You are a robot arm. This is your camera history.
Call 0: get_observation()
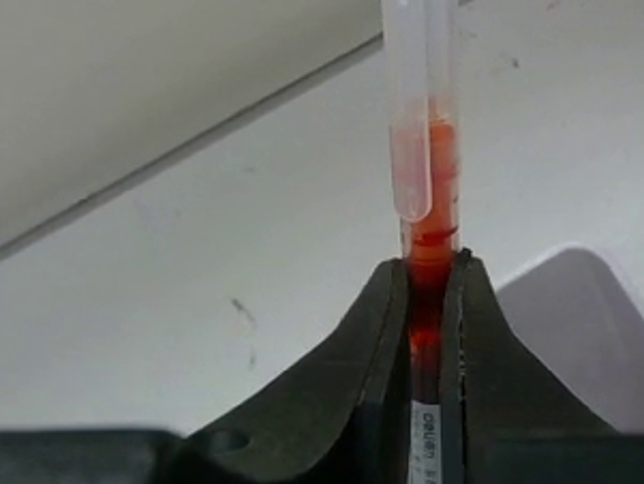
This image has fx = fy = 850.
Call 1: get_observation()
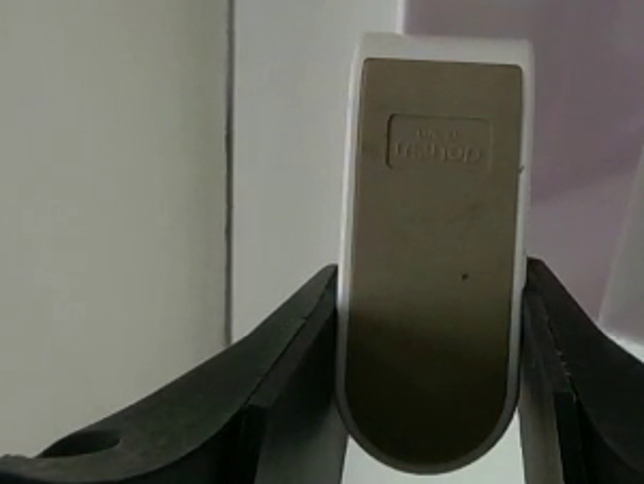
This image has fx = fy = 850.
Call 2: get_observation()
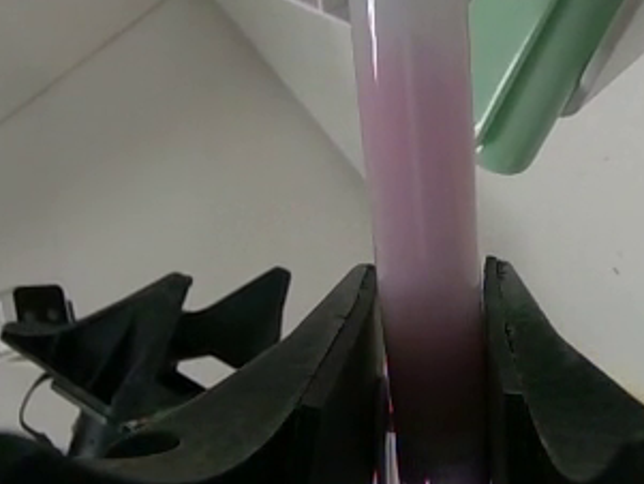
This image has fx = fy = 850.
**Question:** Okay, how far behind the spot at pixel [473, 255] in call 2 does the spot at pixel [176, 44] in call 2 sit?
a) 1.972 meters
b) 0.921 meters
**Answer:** b) 0.921 meters

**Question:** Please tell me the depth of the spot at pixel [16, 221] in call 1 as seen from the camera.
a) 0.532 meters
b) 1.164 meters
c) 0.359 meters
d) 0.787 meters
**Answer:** a) 0.532 meters

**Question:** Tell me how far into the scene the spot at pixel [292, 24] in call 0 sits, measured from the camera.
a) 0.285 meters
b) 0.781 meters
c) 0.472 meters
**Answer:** c) 0.472 meters

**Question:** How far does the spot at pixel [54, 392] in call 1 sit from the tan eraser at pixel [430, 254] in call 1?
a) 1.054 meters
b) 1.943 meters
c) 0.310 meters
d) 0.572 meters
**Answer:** d) 0.572 meters

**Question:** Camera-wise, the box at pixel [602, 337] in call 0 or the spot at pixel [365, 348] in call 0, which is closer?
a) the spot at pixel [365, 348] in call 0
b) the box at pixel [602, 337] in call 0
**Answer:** a) the spot at pixel [365, 348] in call 0

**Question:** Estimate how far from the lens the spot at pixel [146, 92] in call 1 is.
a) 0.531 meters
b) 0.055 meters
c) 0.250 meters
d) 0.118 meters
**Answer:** a) 0.531 meters

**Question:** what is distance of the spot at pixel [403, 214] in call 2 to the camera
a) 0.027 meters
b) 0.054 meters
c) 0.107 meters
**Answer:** c) 0.107 meters

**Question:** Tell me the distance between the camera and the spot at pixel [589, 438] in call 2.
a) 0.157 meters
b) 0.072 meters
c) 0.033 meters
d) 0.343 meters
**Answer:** b) 0.072 meters

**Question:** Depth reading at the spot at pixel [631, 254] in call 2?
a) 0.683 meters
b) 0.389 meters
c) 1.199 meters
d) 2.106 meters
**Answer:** b) 0.389 meters

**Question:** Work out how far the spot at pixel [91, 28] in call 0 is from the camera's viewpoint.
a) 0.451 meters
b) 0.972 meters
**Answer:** a) 0.451 meters

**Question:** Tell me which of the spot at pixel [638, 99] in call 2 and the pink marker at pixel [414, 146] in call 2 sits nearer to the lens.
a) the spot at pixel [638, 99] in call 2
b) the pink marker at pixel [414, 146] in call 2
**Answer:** b) the pink marker at pixel [414, 146] in call 2

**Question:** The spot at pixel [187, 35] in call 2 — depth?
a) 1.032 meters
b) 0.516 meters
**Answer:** a) 1.032 meters

